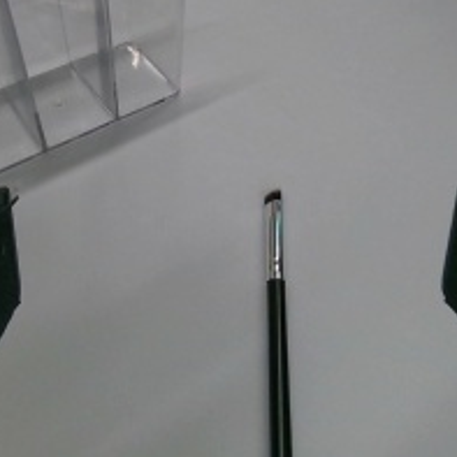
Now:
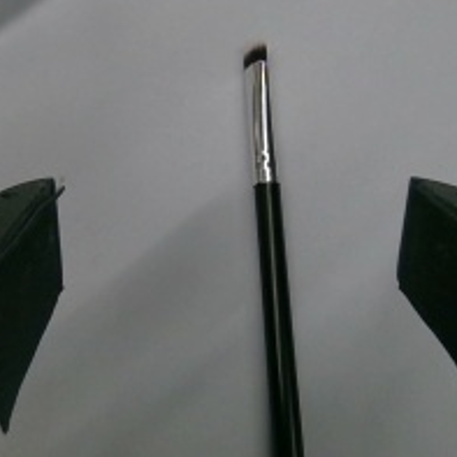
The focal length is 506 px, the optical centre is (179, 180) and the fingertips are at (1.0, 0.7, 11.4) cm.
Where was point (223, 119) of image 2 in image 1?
[248, 236]
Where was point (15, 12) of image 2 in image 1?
[106, 149]
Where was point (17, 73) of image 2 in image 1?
[105, 188]
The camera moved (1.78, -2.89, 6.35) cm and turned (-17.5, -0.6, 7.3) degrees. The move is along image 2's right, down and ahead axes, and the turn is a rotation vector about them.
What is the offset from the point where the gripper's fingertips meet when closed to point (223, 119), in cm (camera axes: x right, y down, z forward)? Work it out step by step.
In image 1: (248, 236)
Lens distortion: small
Without the rotation = (248, 236) rotated by (17.5, 0.6, -7.3) degrees = (251, 70)
Parallax in y = 70 - 119 = -49 px
Pixels from centre = 70 - 180 = -110 px
Depth = (focal length × move down - pixels from centre × move ahead) / parallax = (506 × (-2.89) - (-110) × 6.35) / (-49) = (-1462.34 - (-698.5)) / (-49) = -763.84 / (-49) = 15.6 cm
Right of the camera = (x - centre x) × depth / focal length = (223 - 179) × 15.6 / 506 = 1.4 cm
Down from the camera = (y - centre y) × depth / focal length = (119 - 180) × 15.6 / 506 = -1.9 cm
From the fingertips = (right, down, depth) - fingertips = (1.4, -1.9, 15.6) - (1.0, 0.7, 11.4) = (0.4, -2.6, 4.2) cm
Between the fingers? no
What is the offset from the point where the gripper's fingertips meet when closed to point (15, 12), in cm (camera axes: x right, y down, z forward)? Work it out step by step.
In image 1: (106, 149)
Lens distortion: small
Without the rotation = (106, 149) rotated by (17.5, 0.6, -7.3) degrees = (93, -3)
Parallax in x = 93 - 15 = 78 px
Pixels from centre = 93 - 179 = -86 px
Depth = (focal length × move right - pixels from centre × move ahead) / parallax = (506 × 1.78 - (-86) × 6.35) / 78 = (900.68 - (-546.1)) / 78 = 1446.78 / 78 = 18.5 cm
Right of the camera = (x - centre x) × depth / focal length = (15 - 179) × 18.5 / 506 = -6.0 cm
Down from the camera = (y - centre y) × depth / focal length = (12 - 180) × 18.5 / 506 = -6.1 cm
From the fingertips = (right, down, depth) - fingertips = (-6.0, -6.1, 18.5) - (1.0, 0.7, 11.4) = (-7.0, -6.8, 7.1) cm
Between the fingers? no
